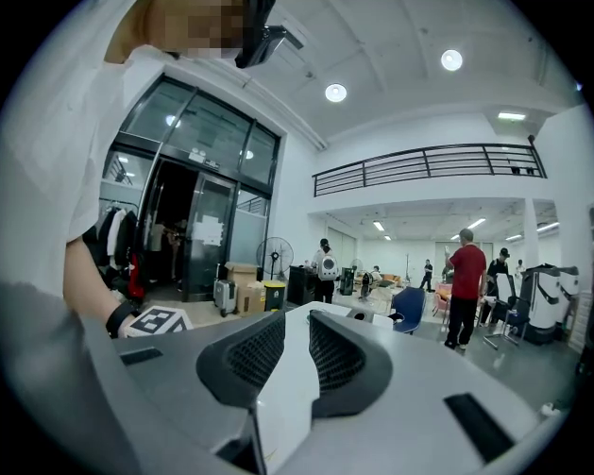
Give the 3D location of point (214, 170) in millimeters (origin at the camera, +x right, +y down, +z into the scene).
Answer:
(-1650, -1356, 2476)

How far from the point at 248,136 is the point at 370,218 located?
429.3cm

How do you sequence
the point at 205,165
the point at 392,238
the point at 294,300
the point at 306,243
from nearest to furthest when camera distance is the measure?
the point at 205,165
the point at 294,300
the point at 306,243
the point at 392,238

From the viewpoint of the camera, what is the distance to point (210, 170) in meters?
2.425

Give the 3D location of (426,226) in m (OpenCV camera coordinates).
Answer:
(4.783, -0.434, 4.184)

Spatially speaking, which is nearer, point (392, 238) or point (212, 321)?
point (212, 321)

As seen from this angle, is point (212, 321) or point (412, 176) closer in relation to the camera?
point (212, 321)

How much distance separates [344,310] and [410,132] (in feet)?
14.721

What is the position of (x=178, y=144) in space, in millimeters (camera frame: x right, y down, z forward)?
(-2330, -1862, 2024)

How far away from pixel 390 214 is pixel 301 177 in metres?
2.886

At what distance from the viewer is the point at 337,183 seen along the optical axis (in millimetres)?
3936

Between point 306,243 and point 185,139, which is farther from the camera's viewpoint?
point 306,243

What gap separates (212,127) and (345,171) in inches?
142.13

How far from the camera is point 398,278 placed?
218.53 inches

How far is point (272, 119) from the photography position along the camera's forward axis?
3.203 m

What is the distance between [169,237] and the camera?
2.336m

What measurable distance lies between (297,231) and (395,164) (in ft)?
10.171

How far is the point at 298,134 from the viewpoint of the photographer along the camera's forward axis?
3943mm

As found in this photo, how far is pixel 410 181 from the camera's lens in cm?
256.0

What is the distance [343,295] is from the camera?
16.438 feet

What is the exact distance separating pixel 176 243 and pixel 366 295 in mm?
5578

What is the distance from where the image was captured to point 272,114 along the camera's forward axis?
319.6 centimetres

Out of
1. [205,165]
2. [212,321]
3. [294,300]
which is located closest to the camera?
[212,321]
